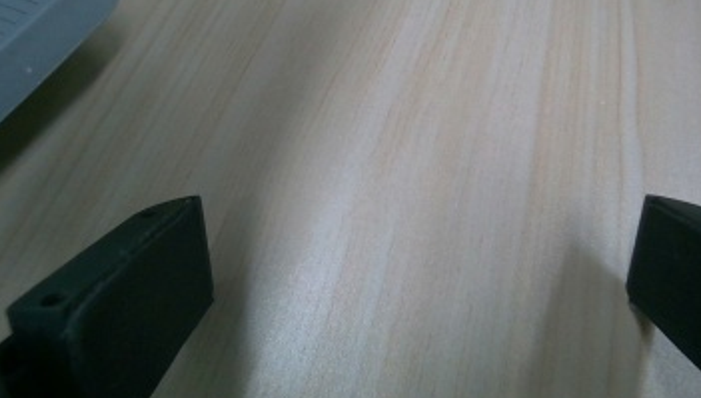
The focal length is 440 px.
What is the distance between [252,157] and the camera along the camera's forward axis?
0.380 feet

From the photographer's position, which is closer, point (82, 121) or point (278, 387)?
point (278, 387)

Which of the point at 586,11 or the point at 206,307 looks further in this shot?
the point at 586,11

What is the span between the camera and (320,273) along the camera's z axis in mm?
102

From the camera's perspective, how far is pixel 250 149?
4.60 inches

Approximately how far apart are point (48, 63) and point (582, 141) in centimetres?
13.2

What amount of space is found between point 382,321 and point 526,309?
0.033 meters

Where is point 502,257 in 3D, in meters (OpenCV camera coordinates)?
(0.036, 0.014, 0.102)

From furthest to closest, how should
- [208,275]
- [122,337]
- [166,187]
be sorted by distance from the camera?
[166,187]
[208,275]
[122,337]

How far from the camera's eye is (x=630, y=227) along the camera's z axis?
0.337 feet

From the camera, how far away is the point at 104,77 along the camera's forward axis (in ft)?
0.423

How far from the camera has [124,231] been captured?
7.5 cm

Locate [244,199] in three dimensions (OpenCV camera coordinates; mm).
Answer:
(-26, 0, 111)

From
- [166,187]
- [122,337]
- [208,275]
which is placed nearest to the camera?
[122,337]

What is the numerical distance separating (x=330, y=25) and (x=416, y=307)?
8.9cm

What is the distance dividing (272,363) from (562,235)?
73 mm

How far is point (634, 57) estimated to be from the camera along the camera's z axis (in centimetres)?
12.4

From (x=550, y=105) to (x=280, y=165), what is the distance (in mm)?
77

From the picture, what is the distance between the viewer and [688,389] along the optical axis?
8.8cm

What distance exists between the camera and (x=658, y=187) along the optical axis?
0.349 feet

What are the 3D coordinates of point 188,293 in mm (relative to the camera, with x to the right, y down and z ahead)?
(-30, 17, 82)

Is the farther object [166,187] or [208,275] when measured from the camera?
[166,187]

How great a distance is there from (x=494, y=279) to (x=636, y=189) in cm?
4.5
